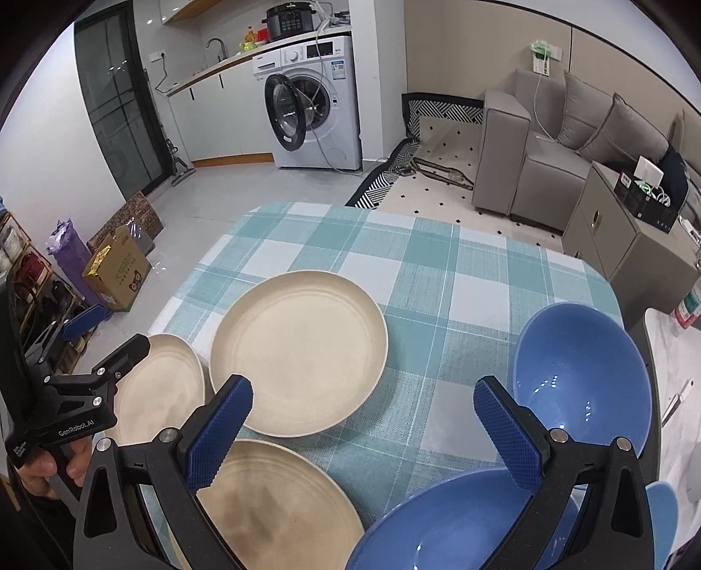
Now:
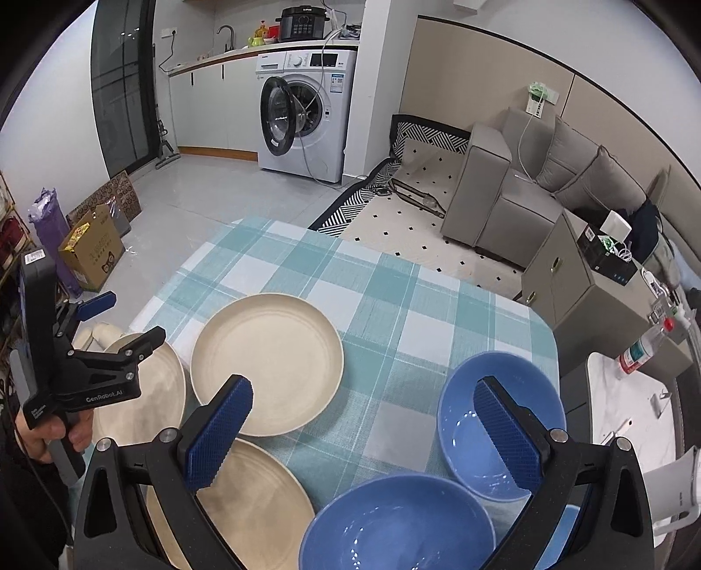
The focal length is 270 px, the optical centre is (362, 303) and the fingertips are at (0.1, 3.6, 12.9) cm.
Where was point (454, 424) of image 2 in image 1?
[526, 398]
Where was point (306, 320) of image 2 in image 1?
[339, 296]
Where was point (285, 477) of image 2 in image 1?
[324, 484]
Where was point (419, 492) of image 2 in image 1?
[490, 490]
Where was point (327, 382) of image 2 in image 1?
[369, 364]
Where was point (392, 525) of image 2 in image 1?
[460, 531]
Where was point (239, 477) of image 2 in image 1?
[270, 486]
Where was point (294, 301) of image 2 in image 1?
[323, 276]
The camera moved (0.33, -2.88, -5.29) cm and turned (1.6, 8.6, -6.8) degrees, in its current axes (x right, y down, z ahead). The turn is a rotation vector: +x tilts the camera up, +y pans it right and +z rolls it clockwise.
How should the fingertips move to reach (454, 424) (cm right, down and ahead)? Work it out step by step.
In image 1: (526, 398)
Lens distortion: too large to triangulate
Depth by eye ≈ 28.3 cm
Right of the camera ≈ 10.8 cm
Down from the camera ≈ 14.3 cm
From the fingertips = (right, down, depth) - fingertips = (10.8, 14.3, 28.3) - (0.1, 3.6, 12.9) = (10.7, 10.7, 15.4) cm
Between the fingers? no
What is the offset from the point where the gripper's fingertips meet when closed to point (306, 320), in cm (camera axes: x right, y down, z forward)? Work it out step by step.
In image 1: (339, 296)
Lens distortion: small
With the camera's turn undone = (339, 296) rotated by (-1.6, -8.6, 6.8) degrees = (298, 298)
Parallax in y = 298 - 320 = -22 px
Pixels from centre = 298 - 303 = -5 px
Depth = (focal length × move down - pixels from centre × move ahead) / parallax = (270 × (-2.88) - (-5) × (-5.29)) / (-22) = (-777.6 - 26.45) / (-22) = -804.05 / (-22) = 36.5 cm
Right of the camera ≈ -7.8 cm
Down from the camera ≈ 2.3 cm
From the fingertips = (right, down, depth) - fingertips = (-7.8, 2.3, 36.5) - (0.1, 3.6, 12.9) = (-7.9, -1.3, 23.6) cm
Between the fingers? no
